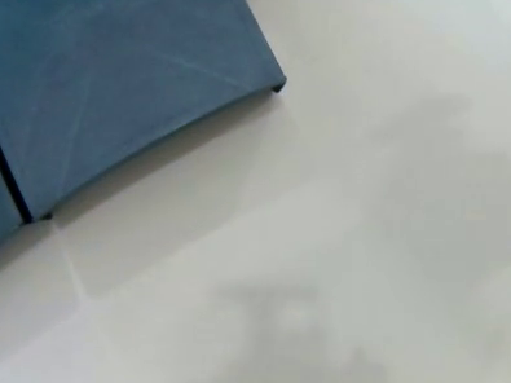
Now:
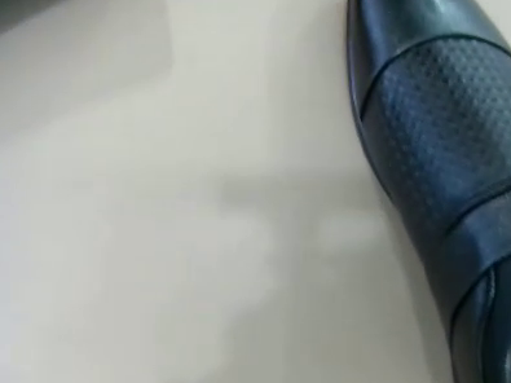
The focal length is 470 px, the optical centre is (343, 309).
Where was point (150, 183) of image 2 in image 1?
[326, 240]
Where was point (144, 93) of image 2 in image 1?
[307, 189]
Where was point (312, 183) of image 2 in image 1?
[417, 223]
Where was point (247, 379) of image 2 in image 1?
[408, 343]
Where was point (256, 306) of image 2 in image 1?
[404, 298]
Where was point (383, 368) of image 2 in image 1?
[480, 318]
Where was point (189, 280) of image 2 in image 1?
[363, 292]
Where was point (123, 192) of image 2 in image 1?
[311, 248]
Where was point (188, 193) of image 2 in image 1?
[351, 242]
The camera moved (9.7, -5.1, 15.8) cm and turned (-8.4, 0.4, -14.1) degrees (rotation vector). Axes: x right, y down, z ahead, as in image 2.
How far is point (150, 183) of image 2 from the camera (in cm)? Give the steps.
Match in image 1: (326, 240)
Lens distortion: too large to triangulate
Depth by eye: about 20.6 cm
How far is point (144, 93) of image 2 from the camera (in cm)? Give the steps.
Match in image 1: (307, 189)
Lens distortion: too large to triangulate
Depth by eye: about 19.8 cm
